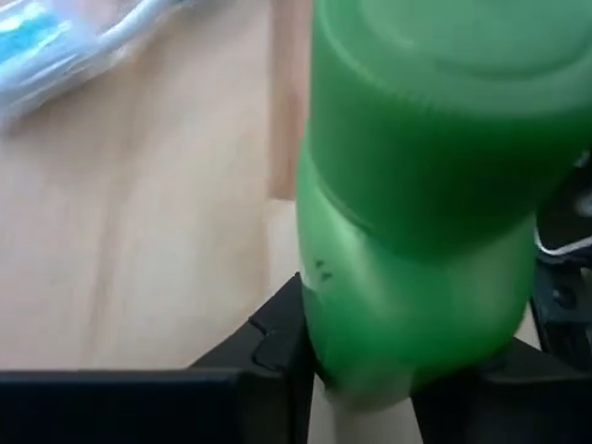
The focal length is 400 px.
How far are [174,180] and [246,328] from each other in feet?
0.211

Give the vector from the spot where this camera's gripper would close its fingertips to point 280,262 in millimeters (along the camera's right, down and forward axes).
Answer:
(-20, -8, 11)

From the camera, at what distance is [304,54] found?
0.530 ft

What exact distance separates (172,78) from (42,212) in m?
0.060

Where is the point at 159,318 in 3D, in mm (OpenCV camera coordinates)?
(-35, 25, 104)

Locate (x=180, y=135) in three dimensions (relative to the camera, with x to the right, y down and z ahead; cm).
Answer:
(-3.6, -2.8, 12.9)

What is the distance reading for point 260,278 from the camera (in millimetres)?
116

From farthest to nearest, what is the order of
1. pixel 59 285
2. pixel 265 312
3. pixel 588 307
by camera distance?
pixel 588 307
pixel 59 285
pixel 265 312

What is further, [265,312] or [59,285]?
[59,285]

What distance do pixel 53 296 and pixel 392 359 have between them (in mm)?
85

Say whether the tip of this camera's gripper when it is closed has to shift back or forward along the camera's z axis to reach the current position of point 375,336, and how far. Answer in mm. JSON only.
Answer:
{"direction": "back", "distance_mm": 55}

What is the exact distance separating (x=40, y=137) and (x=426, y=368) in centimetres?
11.8

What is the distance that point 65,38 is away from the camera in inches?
4.70

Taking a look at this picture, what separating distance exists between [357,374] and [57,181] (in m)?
0.096

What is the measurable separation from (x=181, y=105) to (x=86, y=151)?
0.109 feet

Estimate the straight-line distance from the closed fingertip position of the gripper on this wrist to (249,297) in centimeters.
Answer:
2.9

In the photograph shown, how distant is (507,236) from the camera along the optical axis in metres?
0.051

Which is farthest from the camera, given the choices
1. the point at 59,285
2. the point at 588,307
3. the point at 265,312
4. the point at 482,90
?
the point at 588,307

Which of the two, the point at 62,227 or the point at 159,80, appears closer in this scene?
the point at 62,227

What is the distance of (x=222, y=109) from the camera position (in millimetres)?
138

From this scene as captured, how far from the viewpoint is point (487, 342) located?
2.07 inches

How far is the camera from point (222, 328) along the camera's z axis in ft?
0.351

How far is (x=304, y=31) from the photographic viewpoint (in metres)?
0.168

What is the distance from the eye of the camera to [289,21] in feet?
0.550

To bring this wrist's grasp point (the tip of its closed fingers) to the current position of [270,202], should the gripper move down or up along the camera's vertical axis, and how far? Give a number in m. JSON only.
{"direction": "up", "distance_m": 0.026}

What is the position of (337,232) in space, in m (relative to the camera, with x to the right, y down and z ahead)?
(0.006, 0.001, 0.054)

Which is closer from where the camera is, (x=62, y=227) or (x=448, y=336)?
(x=448, y=336)
